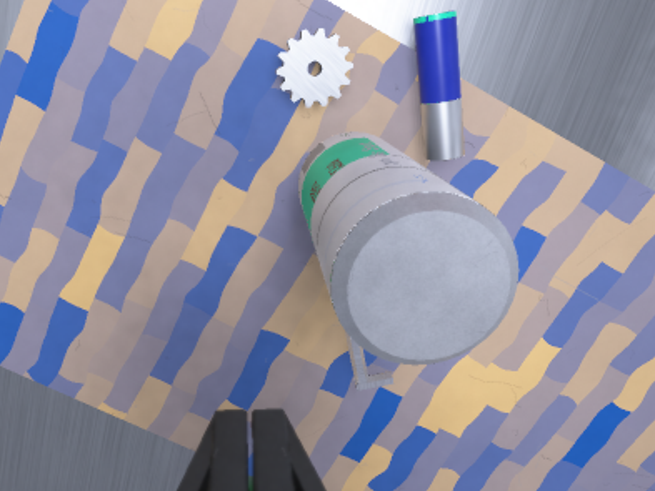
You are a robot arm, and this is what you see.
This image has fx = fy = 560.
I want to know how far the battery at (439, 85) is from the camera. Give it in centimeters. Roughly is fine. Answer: The camera is 26 centimeters from the battery at (439, 85).
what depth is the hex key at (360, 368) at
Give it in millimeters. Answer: Roughly 314 millimeters.
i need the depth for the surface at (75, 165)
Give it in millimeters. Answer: It's about 264 millimeters away.
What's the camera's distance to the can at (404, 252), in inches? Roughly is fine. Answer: I'd estimate 6 inches.
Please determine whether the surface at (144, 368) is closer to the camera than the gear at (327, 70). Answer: Nope
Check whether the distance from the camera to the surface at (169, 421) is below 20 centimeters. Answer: Nope
